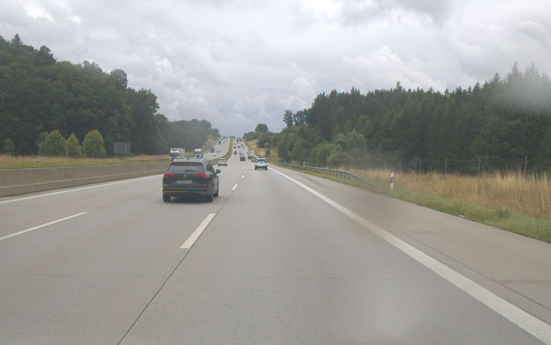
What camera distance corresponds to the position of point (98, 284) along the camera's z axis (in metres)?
6.88

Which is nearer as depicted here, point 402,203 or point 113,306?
point 113,306

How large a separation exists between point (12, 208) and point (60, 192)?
790 cm

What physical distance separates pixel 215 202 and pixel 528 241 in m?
11.0

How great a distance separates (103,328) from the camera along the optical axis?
503cm

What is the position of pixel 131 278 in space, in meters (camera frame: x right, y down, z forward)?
(-1.85, 1.29, 7.27)

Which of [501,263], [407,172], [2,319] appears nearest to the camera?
[2,319]

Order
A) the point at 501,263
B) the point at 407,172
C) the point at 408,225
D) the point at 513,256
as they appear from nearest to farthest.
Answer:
the point at 501,263 → the point at 513,256 → the point at 408,225 → the point at 407,172

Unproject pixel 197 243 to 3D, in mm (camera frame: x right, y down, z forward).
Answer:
(-1408, 1221, 10305)

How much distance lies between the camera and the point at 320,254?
9227 mm

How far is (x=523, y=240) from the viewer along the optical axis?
1110 cm

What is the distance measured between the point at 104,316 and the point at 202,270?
2370 millimetres

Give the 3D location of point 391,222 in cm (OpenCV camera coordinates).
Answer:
(284, 118, 1406)

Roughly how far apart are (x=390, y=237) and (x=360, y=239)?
2.16 ft

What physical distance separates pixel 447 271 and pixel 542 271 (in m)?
1.38

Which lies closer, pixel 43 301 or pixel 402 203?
pixel 43 301

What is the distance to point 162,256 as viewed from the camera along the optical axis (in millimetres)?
8819

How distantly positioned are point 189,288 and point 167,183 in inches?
402

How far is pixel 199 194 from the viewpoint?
16974 mm

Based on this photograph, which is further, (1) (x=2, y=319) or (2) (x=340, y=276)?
(2) (x=340, y=276)

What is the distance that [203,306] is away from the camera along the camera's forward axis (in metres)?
5.91

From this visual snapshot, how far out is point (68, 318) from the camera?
5.40 meters

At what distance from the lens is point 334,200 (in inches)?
833
